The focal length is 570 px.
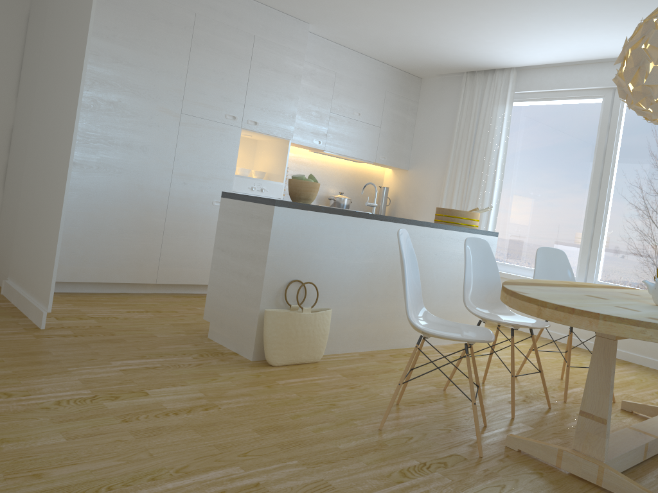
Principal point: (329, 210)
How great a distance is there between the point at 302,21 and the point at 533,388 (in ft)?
12.6

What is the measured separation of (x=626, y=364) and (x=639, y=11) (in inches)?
112

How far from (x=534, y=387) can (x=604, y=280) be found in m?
2.11

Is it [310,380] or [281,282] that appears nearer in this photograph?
[310,380]

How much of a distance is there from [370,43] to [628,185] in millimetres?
2854

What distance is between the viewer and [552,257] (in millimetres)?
3952

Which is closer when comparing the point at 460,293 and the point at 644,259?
the point at 460,293

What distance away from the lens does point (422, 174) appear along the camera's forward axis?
22.6 feet

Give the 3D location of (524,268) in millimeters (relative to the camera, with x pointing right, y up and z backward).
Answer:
(2014, -600, -5873)

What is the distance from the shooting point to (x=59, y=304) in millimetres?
3973

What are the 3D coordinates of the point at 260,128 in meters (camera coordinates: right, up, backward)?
(-0.64, 0.77, -5.32)

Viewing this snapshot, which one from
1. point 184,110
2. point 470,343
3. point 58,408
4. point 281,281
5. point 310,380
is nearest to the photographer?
point 58,408

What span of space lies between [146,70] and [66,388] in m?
2.82

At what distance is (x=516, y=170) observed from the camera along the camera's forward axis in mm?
6069

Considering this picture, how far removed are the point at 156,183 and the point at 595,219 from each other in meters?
4.05

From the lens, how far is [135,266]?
4.65m

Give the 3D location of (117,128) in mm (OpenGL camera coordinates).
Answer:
(-1648, 646, -4441)

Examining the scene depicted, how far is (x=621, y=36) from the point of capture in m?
4.70

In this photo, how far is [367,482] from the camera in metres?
2.02

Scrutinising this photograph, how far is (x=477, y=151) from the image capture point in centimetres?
625

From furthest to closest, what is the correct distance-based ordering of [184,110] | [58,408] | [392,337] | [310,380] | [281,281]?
[184,110], [392,337], [281,281], [310,380], [58,408]

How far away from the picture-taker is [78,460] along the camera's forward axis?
1876mm

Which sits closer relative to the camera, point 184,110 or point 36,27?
point 36,27
